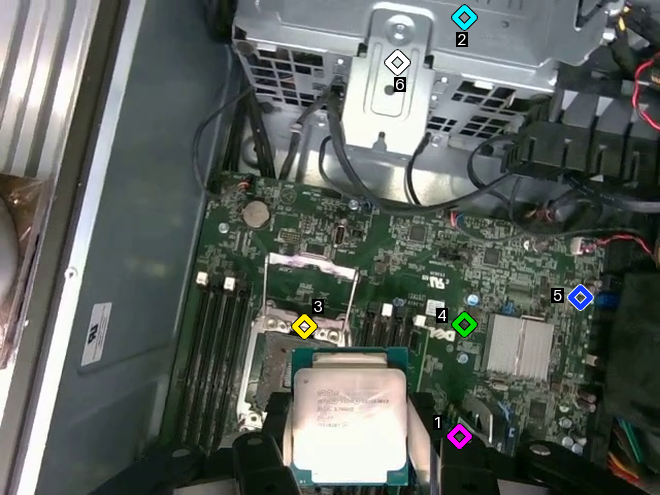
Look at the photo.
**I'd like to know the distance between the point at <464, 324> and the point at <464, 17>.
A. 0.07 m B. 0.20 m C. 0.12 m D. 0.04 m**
B.

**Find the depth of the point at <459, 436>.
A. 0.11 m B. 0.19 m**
A.

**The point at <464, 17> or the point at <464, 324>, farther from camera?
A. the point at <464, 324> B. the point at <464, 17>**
A.

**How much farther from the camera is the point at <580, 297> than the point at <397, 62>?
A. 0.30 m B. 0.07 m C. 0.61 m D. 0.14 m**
B.

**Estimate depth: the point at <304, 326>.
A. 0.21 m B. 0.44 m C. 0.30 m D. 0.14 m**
C.

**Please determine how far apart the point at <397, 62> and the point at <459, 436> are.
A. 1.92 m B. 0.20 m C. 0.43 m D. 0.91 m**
B.

